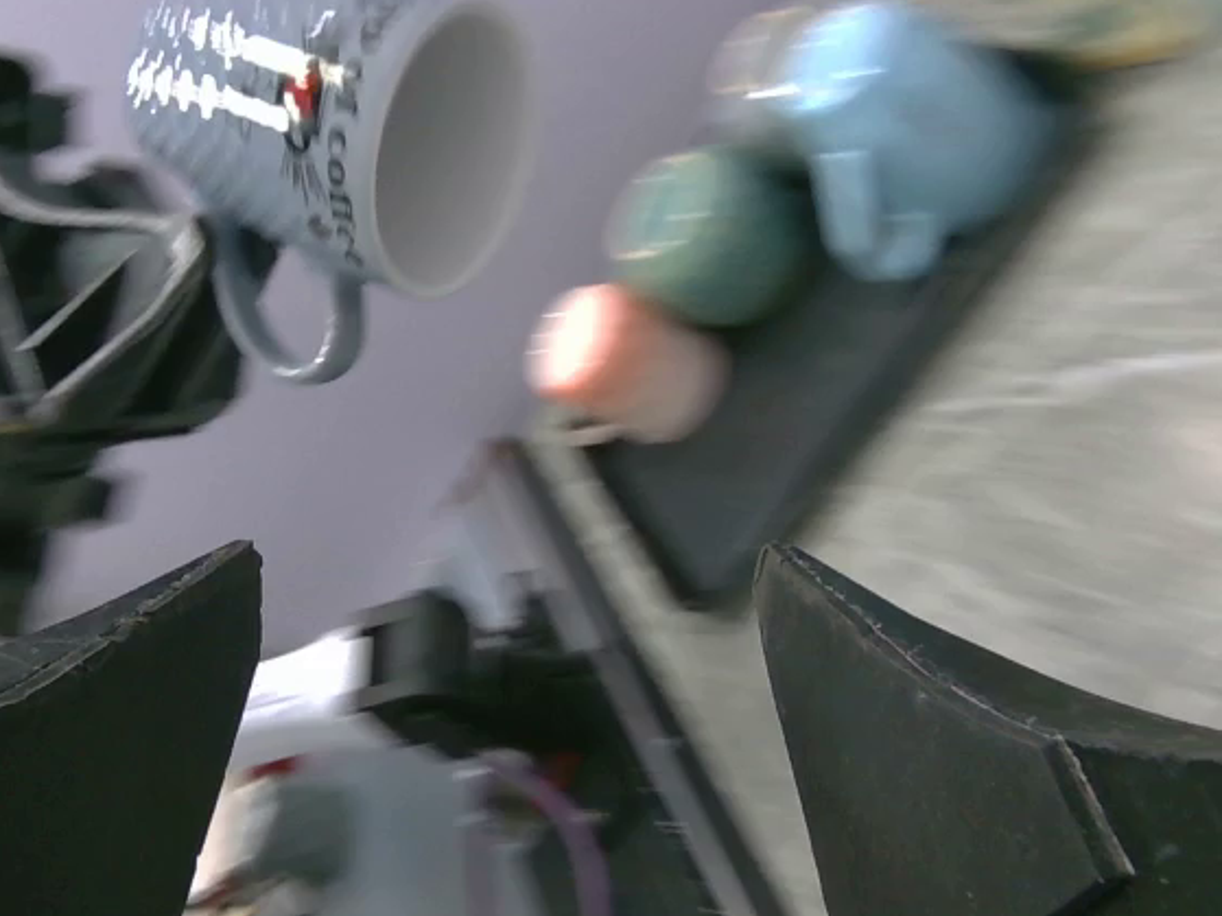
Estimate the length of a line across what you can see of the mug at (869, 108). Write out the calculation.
Real span ≈ 13.1 cm
Edges: (799, 38), (983, 222)
Span in pixels = √((983 - 799)² + (222 - 38)²) = 260 px
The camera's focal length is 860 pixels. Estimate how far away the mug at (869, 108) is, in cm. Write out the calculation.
Distance = focal length · real span / span in pixels = 860 · 13.1 / 260 = 43.3 cm
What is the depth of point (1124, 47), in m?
0.378
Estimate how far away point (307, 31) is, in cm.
17.8
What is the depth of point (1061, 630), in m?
0.338
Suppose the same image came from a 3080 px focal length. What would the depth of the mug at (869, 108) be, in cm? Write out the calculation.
Distance = focal length · real span / span in pixels = 3080 · 13.1 / 260 = 155.2 cm
